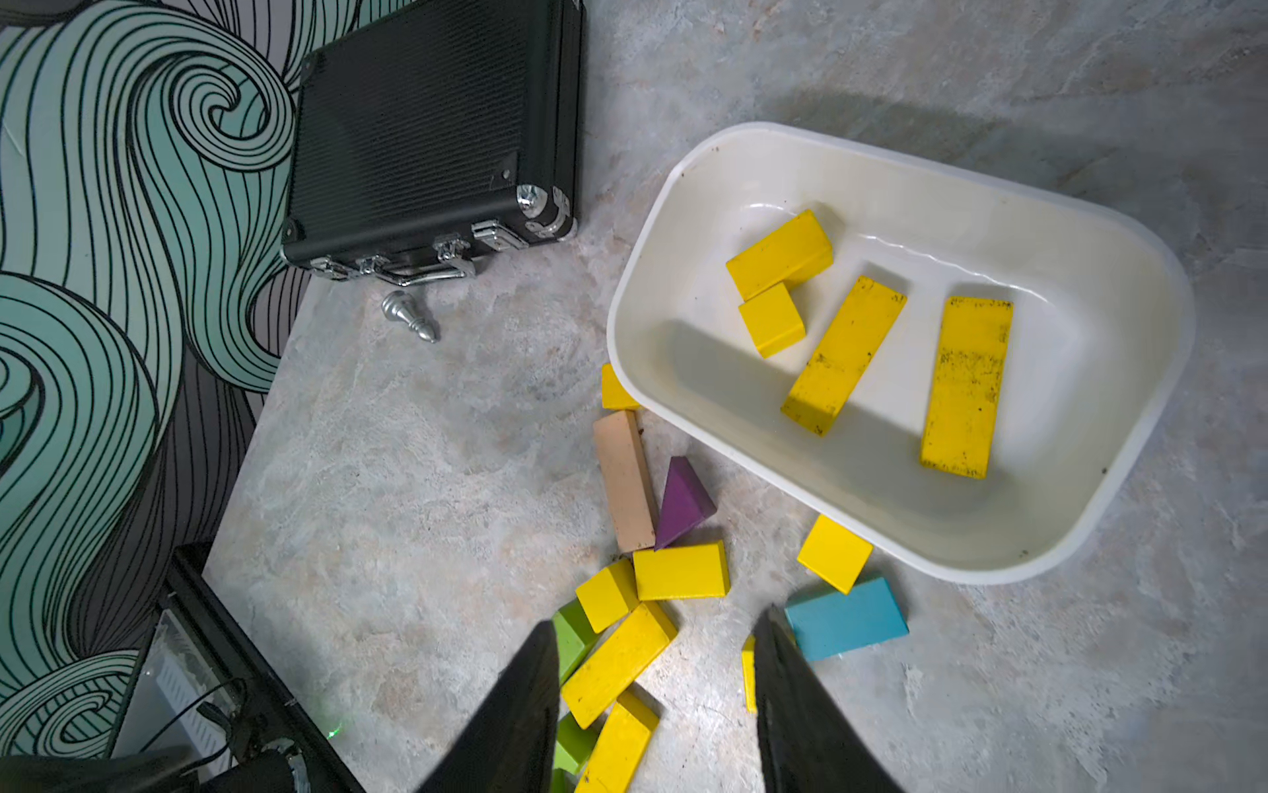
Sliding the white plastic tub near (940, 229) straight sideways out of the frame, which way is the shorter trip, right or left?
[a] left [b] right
[b] right
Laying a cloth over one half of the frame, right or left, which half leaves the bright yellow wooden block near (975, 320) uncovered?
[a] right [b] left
[b] left
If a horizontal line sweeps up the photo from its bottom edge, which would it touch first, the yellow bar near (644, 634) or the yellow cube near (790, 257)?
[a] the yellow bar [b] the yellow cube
[a] the yellow bar
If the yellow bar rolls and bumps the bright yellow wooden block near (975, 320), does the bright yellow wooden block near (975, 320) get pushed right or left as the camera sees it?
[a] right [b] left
[a] right
